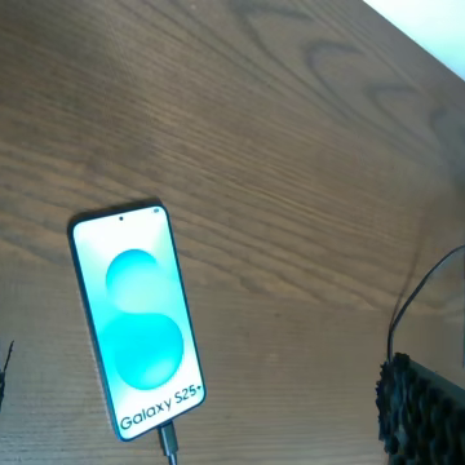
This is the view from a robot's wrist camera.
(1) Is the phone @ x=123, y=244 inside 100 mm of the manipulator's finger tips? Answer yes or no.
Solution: no
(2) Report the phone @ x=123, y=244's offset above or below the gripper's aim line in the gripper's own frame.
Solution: 64 mm down
